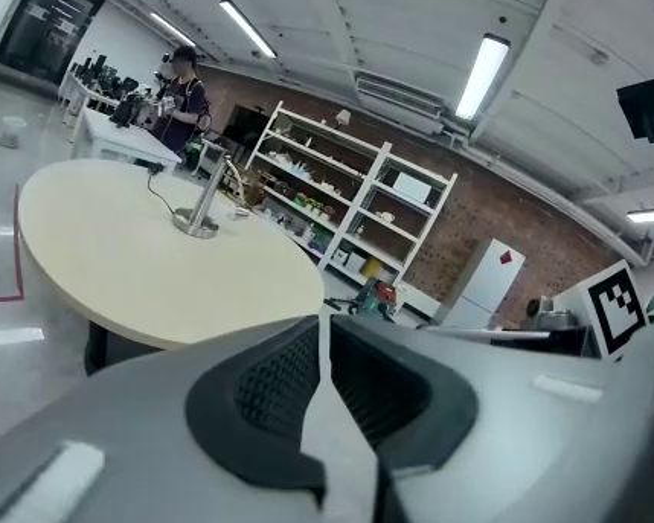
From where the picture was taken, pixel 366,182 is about 2.97 m away.
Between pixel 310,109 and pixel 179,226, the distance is 4.19 m.
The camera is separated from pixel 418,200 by 2.82 m.
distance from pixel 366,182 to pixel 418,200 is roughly 0.74 m
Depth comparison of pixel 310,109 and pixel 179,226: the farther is pixel 310,109.
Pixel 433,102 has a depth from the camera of 2.37 m.
